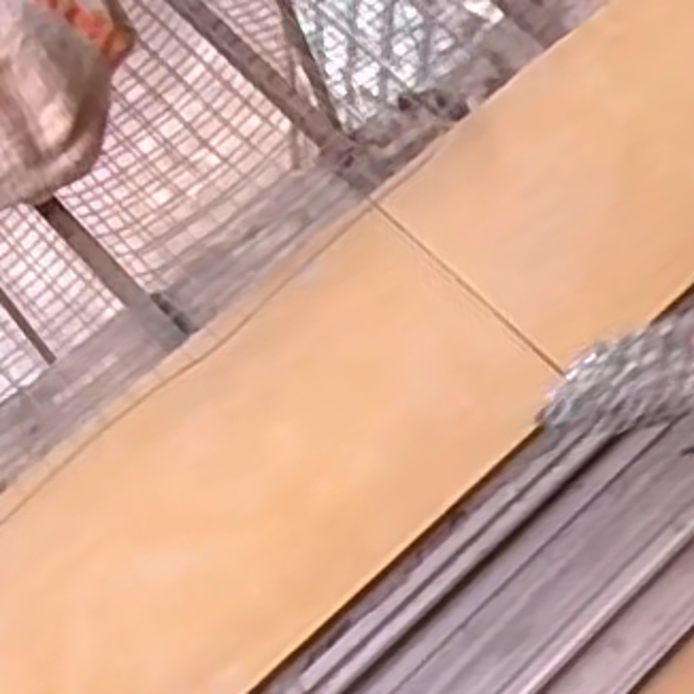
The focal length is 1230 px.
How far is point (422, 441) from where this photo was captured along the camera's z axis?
459mm

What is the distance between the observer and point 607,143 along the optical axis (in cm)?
51.1

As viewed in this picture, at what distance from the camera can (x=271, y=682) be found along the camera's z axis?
0.43 m

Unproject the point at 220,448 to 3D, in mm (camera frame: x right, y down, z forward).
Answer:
(-46, 37, 445)

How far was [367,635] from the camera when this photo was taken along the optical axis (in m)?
0.44

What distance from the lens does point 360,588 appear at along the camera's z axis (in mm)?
440

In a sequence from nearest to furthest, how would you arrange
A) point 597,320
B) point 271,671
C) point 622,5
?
point 271,671, point 597,320, point 622,5

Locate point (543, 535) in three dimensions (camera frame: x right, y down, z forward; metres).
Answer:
(0.072, 0.069, 0.454)

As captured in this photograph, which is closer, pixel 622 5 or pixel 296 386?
pixel 296 386

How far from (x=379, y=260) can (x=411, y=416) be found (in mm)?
65

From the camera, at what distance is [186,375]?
1.481ft

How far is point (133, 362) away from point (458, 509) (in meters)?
0.15

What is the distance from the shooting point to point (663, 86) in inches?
20.63

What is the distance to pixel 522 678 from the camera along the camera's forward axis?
432 mm

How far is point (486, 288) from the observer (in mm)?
484

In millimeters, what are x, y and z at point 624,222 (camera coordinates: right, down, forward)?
(111, -50, 497)

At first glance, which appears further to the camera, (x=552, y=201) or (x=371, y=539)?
(x=552, y=201)

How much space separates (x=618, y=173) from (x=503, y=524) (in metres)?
0.15

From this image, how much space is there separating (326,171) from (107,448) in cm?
17.0

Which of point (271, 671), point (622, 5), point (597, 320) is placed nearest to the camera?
point (271, 671)

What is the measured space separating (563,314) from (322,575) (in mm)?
139

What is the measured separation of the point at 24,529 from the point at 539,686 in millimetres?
189
